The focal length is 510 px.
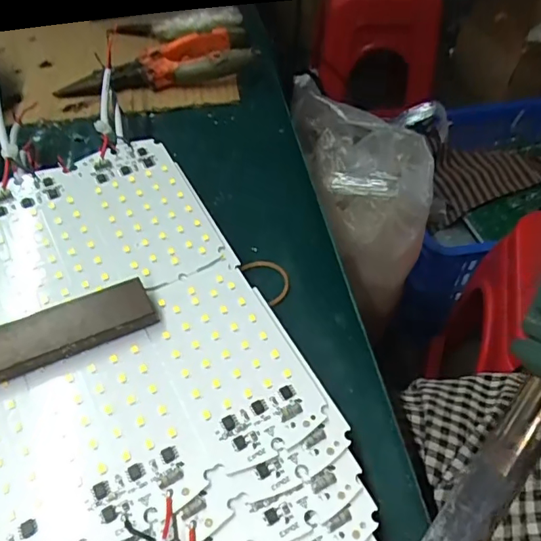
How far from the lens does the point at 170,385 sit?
20.4 centimetres

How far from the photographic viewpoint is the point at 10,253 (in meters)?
0.23

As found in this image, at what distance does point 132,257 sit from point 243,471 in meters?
0.11

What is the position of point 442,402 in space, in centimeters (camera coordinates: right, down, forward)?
(11.3, 8.7, 33.8)

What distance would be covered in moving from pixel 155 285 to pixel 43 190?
0.263 feet

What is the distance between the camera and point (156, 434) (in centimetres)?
19.2

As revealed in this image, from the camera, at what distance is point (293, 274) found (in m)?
0.28

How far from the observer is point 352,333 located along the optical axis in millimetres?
255

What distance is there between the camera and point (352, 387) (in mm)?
236

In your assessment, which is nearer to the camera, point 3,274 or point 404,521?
point 404,521

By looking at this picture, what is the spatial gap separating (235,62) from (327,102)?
0.25m

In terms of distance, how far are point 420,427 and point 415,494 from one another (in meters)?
0.13

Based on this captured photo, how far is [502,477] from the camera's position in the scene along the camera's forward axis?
13.7 cm

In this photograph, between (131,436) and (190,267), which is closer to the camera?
(131,436)

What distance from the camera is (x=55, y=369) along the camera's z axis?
0.680 feet

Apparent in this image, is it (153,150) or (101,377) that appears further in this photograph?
(153,150)

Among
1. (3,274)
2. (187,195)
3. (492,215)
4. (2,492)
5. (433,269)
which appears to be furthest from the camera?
(492,215)

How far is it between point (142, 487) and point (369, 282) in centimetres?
42.1

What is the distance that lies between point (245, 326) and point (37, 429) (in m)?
0.09

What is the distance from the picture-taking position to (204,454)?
18.8cm

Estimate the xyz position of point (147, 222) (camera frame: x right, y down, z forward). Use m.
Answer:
(-0.060, -0.023, 0.250)

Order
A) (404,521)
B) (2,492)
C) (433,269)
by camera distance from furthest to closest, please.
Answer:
(433,269) > (404,521) > (2,492)

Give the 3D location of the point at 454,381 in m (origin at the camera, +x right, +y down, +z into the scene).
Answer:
(0.130, 0.079, 0.364)
